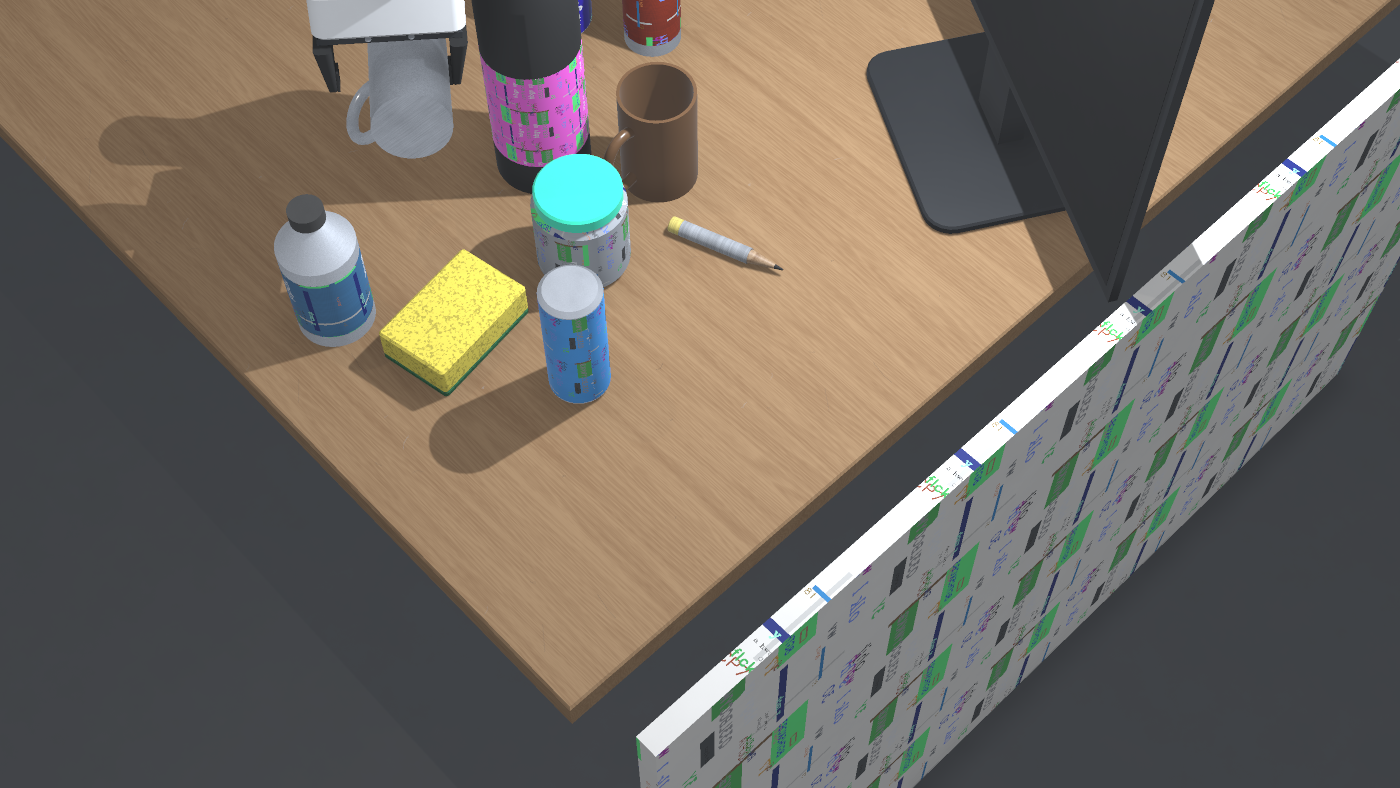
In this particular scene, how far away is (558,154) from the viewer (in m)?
1.629

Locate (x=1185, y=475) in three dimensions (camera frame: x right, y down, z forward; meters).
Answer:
(0.525, 0.088, 1.979)

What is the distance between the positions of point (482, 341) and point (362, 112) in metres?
0.309

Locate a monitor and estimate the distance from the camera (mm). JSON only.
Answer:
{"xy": [1071, 103], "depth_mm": 1452}

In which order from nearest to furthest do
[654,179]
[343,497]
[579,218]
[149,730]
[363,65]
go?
[579,218] < [654,179] < [363,65] < [149,730] < [343,497]

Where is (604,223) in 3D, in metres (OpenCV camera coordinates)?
(-0.080, -0.144, 1.542)

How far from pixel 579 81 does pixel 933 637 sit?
0.575 meters

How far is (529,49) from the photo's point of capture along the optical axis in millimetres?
1509

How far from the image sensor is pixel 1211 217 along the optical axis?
2407 millimetres

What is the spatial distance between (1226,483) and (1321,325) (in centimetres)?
27.6

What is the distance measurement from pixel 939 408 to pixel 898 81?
0.620 meters

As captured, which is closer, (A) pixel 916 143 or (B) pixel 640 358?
(B) pixel 640 358

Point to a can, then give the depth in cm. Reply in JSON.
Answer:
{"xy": [574, 333], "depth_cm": 145.7}

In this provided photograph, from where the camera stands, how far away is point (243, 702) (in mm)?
2053

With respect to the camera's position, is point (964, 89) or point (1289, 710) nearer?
point (964, 89)

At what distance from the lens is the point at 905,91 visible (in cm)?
172.1

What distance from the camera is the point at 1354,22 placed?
1778 millimetres

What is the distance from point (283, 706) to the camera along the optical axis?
2.050 meters

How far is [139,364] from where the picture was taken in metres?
2.295
